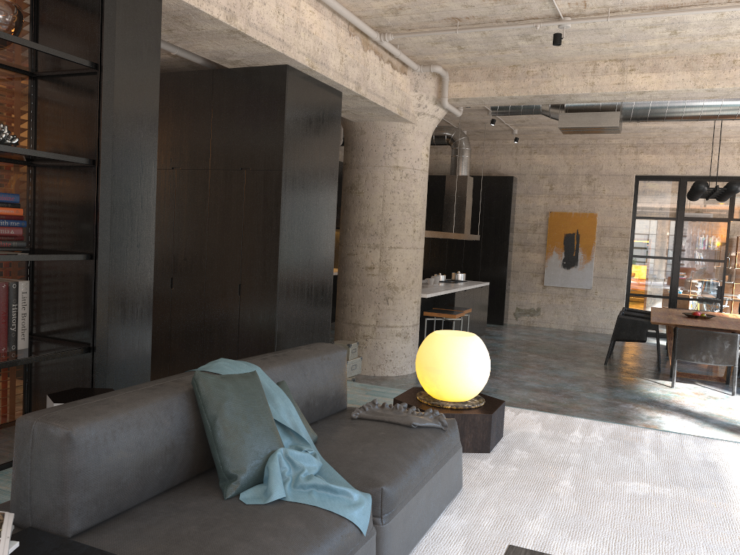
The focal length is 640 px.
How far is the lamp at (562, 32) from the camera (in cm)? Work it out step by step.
Opposite edges: (568, 17), (554, 46)
Physical span ≈ 27.5 cm
Span in the image = √((568 − 554)² + (46 − 17)²) = 32 px
Distance = focal length × physical span / span in the image = 640 × 27.5 / 32 = 550.0 cm
